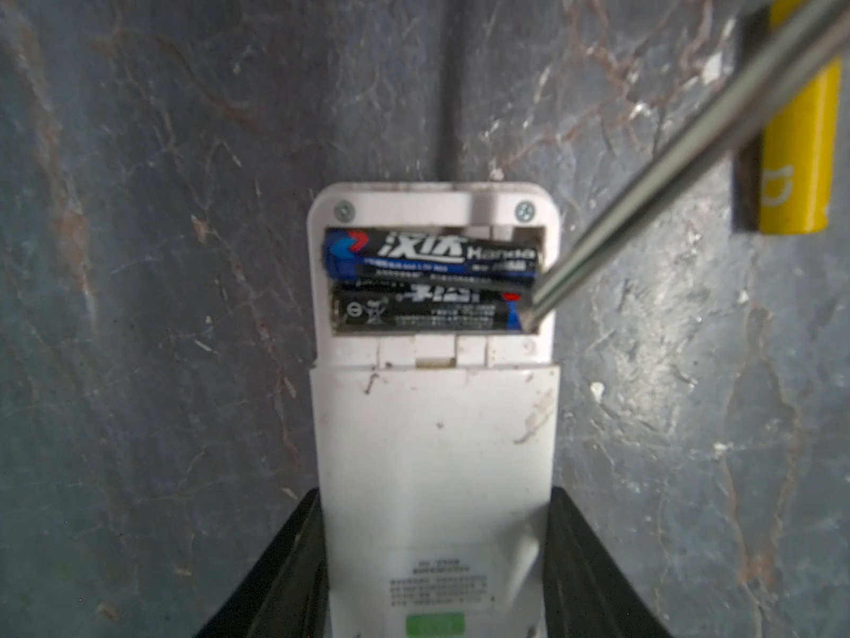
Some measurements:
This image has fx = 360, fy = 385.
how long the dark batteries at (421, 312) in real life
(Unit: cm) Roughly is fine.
around 4 cm
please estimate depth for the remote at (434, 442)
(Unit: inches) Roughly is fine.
around 3 in
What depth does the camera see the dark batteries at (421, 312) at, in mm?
around 76 mm
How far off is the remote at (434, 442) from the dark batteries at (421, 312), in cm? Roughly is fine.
around 3 cm
